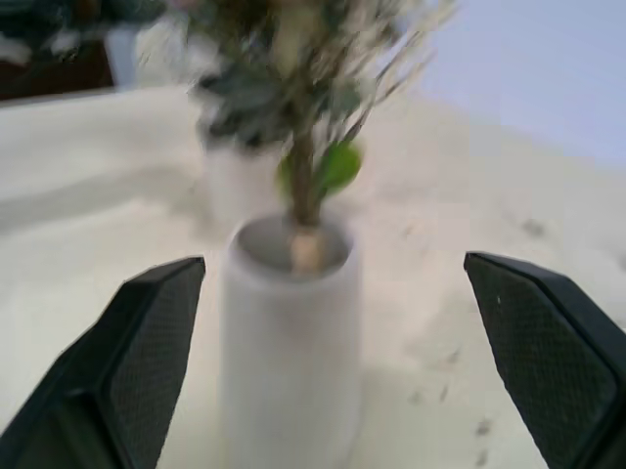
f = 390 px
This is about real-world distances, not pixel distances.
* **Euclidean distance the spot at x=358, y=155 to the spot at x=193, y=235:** 26.6 centimeters
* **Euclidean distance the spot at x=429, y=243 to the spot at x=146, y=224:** 28.8 centimeters
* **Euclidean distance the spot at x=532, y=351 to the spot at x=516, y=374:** 0.8 centimeters
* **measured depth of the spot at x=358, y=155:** 15.8 centimeters
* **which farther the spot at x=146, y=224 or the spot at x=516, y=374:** the spot at x=146, y=224
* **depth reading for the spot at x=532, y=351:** 7.3 centimeters
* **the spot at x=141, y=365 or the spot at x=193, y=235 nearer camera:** the spot at x=141, y=365
